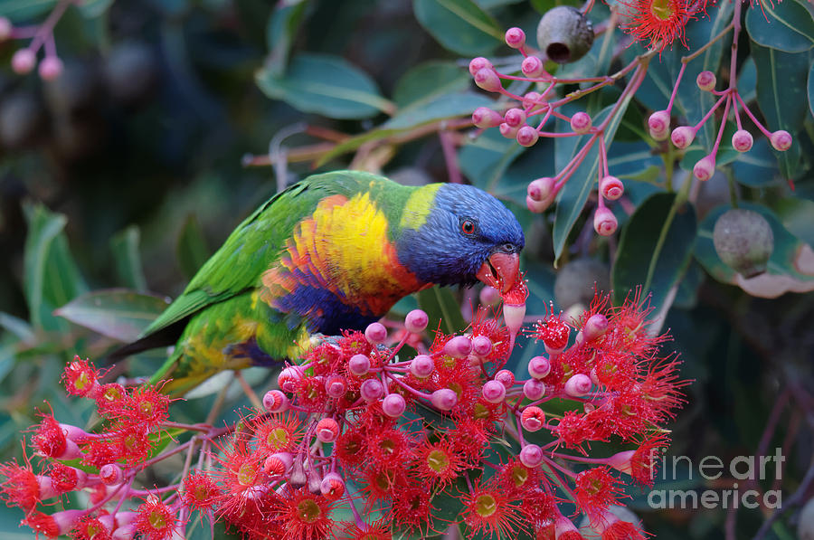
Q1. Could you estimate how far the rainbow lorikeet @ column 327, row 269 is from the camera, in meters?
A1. 0.483 meters

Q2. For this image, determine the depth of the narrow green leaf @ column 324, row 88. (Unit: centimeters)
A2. 63.2 centimeters

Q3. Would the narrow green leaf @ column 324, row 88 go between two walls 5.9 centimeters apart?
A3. yep

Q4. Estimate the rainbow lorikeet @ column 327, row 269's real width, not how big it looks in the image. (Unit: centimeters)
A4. 7.0 centimeters

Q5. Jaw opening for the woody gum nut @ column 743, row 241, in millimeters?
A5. 25 millimeters

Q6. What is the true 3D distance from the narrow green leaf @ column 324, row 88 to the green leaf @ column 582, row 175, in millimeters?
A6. 233 millimeters

